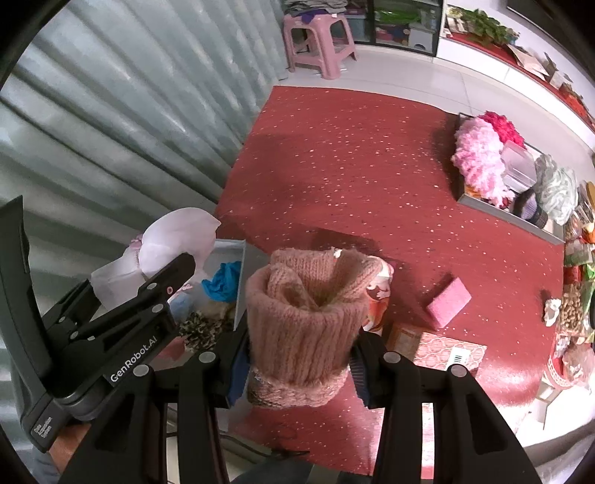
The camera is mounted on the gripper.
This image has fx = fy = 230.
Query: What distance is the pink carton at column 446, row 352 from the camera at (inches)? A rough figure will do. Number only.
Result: 6
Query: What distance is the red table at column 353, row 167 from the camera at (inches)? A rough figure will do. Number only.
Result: 15
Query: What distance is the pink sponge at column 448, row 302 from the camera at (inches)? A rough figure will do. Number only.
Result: 11
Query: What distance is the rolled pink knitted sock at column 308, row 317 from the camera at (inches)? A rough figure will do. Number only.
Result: 3
